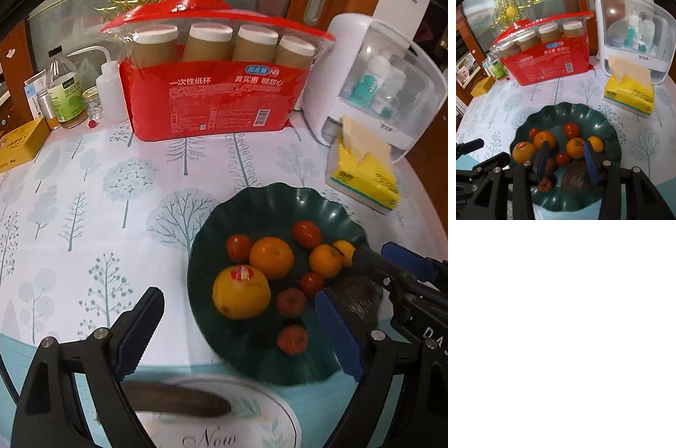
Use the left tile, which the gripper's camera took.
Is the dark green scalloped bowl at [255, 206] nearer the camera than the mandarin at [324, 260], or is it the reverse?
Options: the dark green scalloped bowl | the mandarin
the mandarin
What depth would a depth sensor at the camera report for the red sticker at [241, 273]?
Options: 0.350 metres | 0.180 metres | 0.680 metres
0.180 metres
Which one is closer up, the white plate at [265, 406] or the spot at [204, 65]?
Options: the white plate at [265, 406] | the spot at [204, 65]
the white plate at [265, 406]
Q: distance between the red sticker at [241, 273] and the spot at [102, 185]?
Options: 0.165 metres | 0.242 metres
0.242 metres
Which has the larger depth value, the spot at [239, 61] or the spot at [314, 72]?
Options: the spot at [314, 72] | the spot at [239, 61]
the spot at [314, 72]
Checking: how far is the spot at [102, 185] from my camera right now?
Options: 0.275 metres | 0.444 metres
0.275 metres
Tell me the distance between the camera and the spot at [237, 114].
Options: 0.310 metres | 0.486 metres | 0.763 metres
0.310 metres
